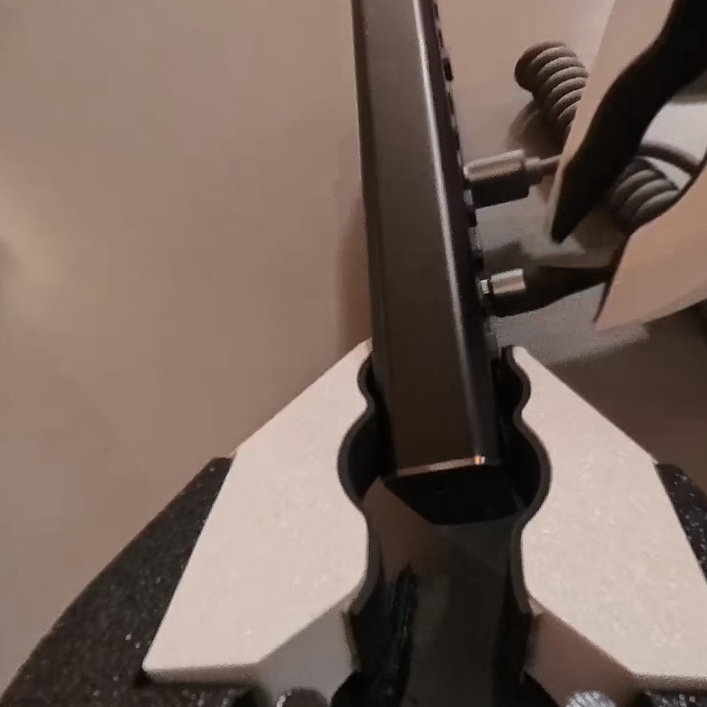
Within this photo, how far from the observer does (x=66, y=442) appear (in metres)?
0.215

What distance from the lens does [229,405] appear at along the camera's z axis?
192mm

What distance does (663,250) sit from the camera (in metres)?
0.097

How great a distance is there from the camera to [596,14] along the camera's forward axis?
20.3 centimetres

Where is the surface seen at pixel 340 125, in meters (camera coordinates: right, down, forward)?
(-0.002, -0.088, 0.232)

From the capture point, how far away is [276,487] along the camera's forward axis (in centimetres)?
9.0

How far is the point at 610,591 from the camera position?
0.065 m

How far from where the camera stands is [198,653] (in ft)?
0.214

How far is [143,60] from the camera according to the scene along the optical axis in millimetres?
312

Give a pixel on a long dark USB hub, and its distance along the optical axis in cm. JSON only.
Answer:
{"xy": [408, 188], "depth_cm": 13.2}
